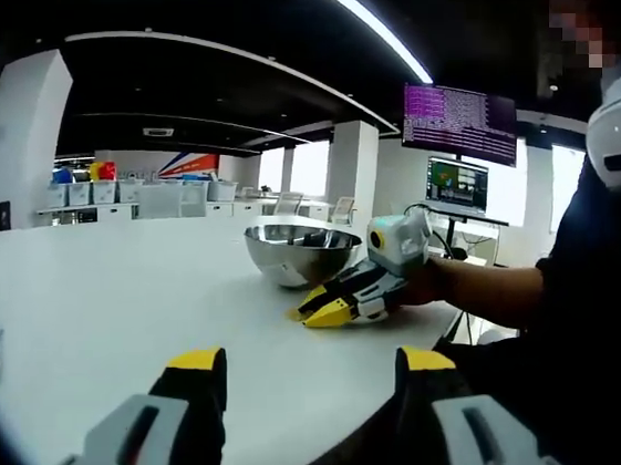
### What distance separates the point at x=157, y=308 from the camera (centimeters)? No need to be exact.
25 centimeters.

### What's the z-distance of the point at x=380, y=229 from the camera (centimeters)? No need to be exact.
28 centimeters.

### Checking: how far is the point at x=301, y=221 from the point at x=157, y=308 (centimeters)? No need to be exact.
105 centimeters.

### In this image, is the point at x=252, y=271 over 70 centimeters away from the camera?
No.

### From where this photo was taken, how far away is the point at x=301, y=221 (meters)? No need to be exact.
1.28 meters.

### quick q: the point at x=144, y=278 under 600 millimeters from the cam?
Yes.

